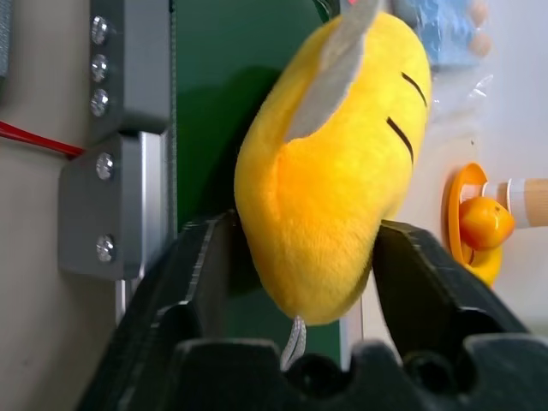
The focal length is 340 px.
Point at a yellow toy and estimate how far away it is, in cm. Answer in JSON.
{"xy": [331, 145], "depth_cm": 8.5}
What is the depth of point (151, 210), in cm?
8.0
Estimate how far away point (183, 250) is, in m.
0.08
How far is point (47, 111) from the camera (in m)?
0.11
